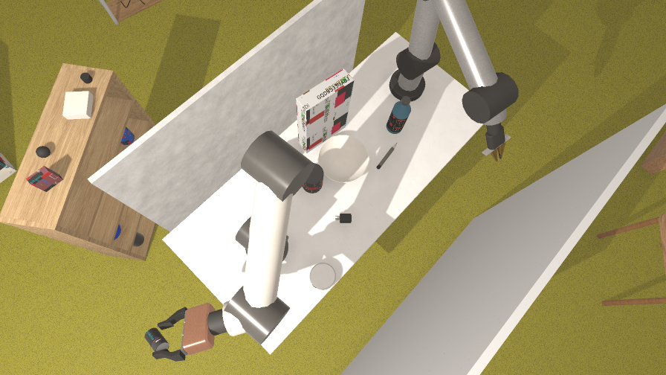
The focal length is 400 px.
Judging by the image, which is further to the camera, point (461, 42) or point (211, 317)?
point (461, 42)

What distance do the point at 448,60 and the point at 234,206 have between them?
6.315 feet

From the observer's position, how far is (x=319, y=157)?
1.400 metres

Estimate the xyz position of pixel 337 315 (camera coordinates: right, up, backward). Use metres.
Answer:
(0.022, -0.676, -2.099)

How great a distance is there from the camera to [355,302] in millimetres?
2124

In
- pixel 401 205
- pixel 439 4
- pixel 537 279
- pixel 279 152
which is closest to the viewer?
pixel 279 152

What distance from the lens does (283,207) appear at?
84.1 centimetres

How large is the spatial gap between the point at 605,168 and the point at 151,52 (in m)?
2.525

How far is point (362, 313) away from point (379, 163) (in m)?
1.018

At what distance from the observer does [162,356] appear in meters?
0.911

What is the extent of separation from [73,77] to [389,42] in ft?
4.122

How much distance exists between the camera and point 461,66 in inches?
43.87

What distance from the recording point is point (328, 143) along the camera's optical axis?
142.6cm

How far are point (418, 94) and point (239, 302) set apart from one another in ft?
3.330

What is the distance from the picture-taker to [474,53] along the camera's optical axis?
1077mm

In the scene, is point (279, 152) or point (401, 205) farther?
point (401, 205)

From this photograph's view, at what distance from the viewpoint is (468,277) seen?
4.529 feet

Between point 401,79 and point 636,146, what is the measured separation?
2.474 ft

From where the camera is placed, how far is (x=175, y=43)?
2559 mm

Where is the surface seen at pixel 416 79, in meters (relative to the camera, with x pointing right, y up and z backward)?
(0.303, 0.389, -1.435)

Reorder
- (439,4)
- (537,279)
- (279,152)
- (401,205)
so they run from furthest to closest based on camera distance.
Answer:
(401,205)
(439,4)
(537,279)
(279,152)

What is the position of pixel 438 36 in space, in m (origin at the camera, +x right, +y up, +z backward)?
(0.722, 1.031, -2.699)
